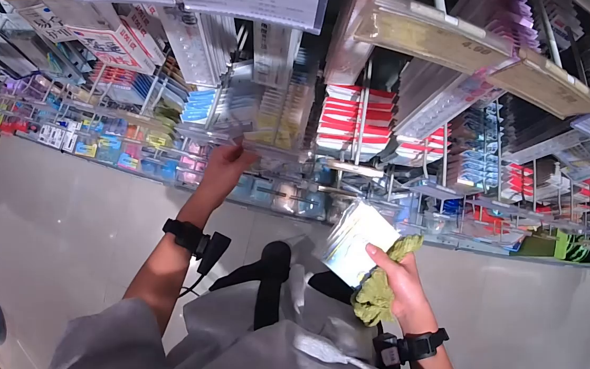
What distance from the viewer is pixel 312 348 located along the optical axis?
13.42 inches

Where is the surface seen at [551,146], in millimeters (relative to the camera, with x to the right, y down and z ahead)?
(330, -42, 320)

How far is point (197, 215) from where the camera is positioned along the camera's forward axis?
0.458 meters

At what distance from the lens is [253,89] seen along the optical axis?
1.644ft

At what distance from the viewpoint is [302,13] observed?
151 mm

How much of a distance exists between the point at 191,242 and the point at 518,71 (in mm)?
440

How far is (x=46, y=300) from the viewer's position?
1.250m

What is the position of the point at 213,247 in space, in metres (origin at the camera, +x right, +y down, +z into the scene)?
(-0.120, 0.095, 0.472)

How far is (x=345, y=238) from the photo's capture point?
0.445 meters

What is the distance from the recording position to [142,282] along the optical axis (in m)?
0.386

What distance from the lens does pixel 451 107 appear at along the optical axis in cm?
30.0

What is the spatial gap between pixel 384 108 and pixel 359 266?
0.271 m

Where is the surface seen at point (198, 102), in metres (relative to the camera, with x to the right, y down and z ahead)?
(-0.155, -0.132, 0.498)

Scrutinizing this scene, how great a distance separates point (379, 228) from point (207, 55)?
1.061ft

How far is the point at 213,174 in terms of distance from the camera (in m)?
0.468

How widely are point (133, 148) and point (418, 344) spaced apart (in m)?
1.145
